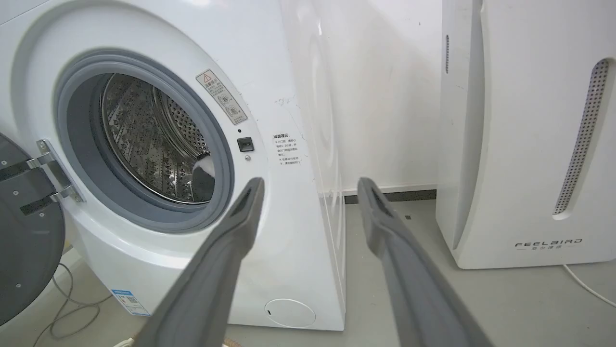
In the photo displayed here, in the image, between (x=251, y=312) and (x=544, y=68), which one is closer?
(x=544, y=68)

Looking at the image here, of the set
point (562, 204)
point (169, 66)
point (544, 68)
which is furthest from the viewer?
point (562, 204)

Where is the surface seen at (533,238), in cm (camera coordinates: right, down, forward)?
(52.5, 15.6, 52.2)

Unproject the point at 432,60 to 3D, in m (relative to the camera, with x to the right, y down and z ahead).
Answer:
(0.375, -0.326, 0.690)

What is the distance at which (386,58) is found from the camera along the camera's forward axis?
27.82 inches

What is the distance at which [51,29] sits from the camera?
324mm

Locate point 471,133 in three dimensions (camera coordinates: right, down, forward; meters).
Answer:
(0.337, -0.076, 0.474)

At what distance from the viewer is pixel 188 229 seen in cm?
47.4

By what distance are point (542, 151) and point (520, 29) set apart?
22.2 cm

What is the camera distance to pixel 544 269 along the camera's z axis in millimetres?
567

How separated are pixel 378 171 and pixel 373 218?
2.732ft

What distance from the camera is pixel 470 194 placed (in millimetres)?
533

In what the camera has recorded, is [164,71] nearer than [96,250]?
Yes

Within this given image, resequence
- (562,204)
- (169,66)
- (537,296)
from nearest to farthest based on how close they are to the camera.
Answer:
1. (169,66)
2. (562,204)
3. (537,296)

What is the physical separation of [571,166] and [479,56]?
274mm

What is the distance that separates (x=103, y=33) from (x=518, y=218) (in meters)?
0.82

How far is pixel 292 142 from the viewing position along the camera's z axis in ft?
1.07

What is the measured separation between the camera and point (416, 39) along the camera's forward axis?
26.47 inches

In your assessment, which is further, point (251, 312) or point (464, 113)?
point (251, 312)

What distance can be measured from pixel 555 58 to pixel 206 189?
760mm

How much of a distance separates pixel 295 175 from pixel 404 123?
0.58 meters

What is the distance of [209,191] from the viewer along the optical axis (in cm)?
63.9

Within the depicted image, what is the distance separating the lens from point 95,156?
476 millimetres
